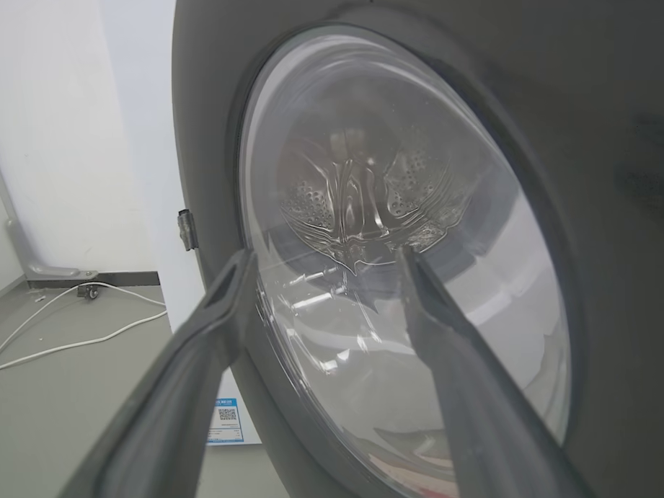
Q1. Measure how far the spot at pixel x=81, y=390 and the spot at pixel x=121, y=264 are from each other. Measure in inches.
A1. Estimated: 17.7 in.

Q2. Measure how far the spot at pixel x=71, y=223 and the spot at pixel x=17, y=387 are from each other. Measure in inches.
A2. Estimated: 18.8 in.

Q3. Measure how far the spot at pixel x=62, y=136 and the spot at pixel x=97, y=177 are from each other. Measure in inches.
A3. Estimated: 5.3 in.

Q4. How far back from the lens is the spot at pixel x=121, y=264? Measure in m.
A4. About 1.131 m from the camera.

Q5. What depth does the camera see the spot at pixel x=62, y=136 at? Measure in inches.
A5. It's roughly 36.6 in from the lens.

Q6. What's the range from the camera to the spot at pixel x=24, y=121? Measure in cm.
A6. Looks like 90.7 cm.

